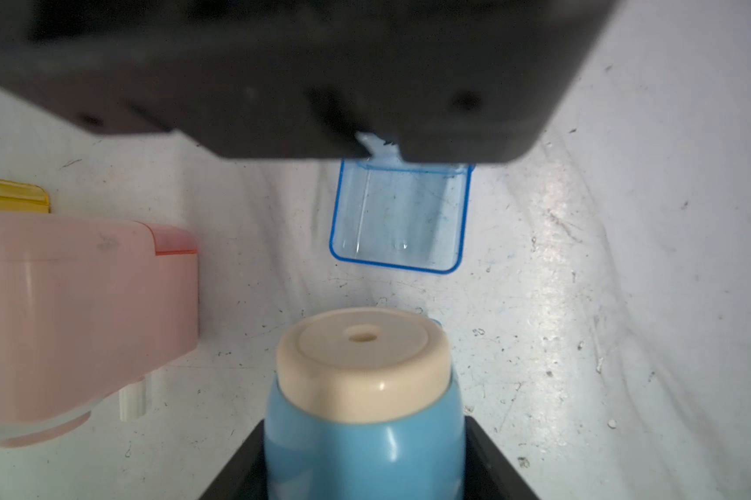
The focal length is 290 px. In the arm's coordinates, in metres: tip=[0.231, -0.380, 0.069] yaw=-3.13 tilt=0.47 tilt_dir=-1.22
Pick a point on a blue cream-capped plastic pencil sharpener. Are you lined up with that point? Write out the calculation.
Blue cream-capped plastic pencil sharpener: pixel (364, 467)
Where the gripper would land: (350, 428)
Offset right in the picture: about 0.008 m
Offset up in the picture: about 0.012 m, ignoring height (the point only appears below the landing spot because of the viewpoint)
Picture right, in the arm's axes = (cos(yaw), sin(yaw)) = (cos(-3.13), sin(-3.13)) = (-1.000, -0.012)
Picture up, in the arm's axes = (-sin(yaw), cos(yaw)) = (0.012, -1.000)
Move = offset right * picture right + offset up * picture up = 0.008 * (-1.000, -0.012) + 0.012 * (0.012, -1.000) = (-0.008, -0.012) m
Target = tip + move = (0.231, -0.380) + (-0.008, -0.012) = (0.223, -0.392) m
Length of the move = sqrt((-0.008)^2 + (-0.012)^2) = 0.014 m
Lined up (within 0.02 m)? 0.014 < 0.02, so yes
